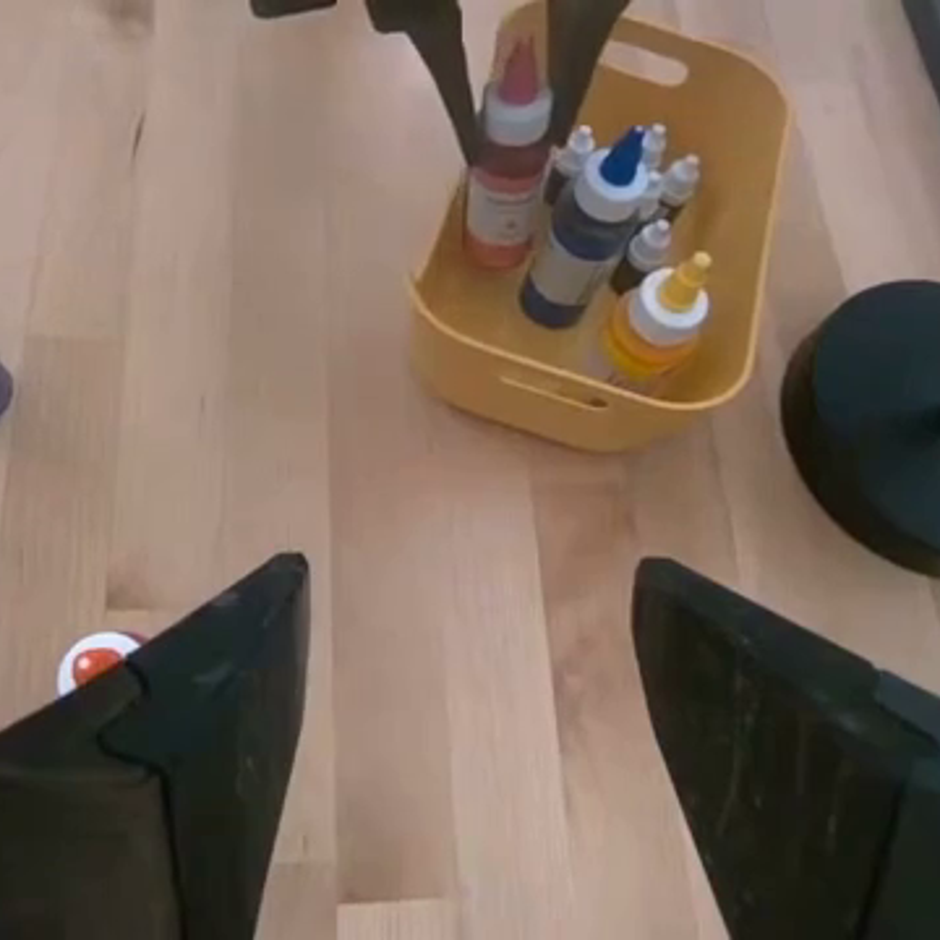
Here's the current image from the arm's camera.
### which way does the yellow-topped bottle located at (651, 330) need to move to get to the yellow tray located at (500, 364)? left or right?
left

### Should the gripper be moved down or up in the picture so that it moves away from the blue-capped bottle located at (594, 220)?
down

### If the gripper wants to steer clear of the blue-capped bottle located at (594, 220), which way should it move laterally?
left

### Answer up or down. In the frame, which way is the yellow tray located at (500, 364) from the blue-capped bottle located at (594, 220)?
down

